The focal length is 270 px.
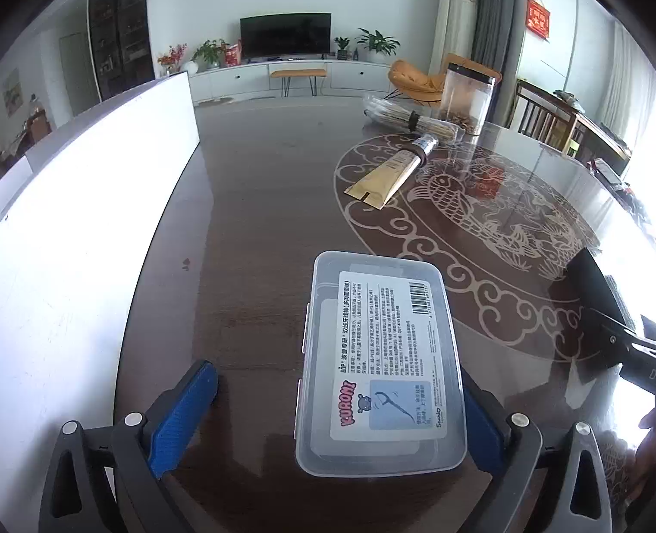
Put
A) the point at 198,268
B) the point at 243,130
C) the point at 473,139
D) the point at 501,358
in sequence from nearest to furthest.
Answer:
the point at 501,358
the point at 198,268
the point at 243,130
the point at 473,139

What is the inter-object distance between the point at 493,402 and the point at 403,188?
0.632 ft

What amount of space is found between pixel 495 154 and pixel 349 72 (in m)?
2.52

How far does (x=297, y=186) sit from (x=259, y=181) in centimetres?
3.5

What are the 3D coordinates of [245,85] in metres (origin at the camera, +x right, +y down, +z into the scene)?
(-0.815, -1.846, 2.142)

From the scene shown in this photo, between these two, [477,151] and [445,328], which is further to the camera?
[477,151]

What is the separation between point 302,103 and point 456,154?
27.1 cm

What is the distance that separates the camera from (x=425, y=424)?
0.07 m

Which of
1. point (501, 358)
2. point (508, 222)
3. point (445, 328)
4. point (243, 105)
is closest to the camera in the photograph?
point (445, 328)

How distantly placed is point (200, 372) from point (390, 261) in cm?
9.5

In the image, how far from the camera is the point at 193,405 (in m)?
0.08

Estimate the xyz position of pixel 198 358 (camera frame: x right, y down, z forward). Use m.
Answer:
(-0.065, 0.045, 0.117)

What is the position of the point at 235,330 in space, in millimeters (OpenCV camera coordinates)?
(-48, 32, 129)

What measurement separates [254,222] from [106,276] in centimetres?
10.7

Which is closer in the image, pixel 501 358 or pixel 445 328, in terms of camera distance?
pixel 445 328

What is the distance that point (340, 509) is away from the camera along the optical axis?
0.245ft

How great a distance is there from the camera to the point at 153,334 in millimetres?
122

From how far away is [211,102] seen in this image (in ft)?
6.99

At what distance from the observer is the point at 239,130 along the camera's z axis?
1.024 ft

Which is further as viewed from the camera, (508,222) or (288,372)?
(508,222)

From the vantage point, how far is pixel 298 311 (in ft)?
0.45

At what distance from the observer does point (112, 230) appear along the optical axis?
0.383 ft

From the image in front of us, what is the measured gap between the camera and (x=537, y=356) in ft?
0.40
